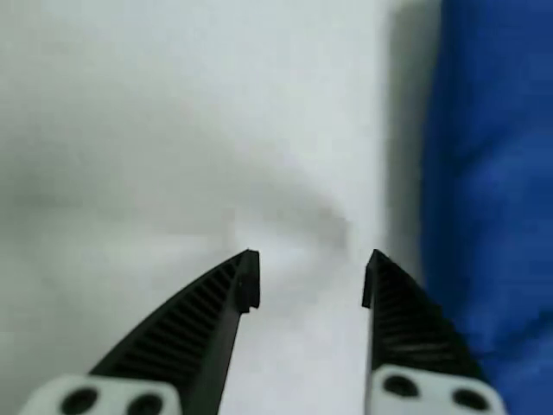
The real-world distance between the spot at pixel [480, 345] and the spot at pixel [244, 103] is approximately thirteen centimetres.
The real-world distance between the blue shirt near [497, 173] and the spot at pixel [144, 243] is approximately twelve centimetres.
The spot at pixel [182, 361] is at a depth of eight centimetres.
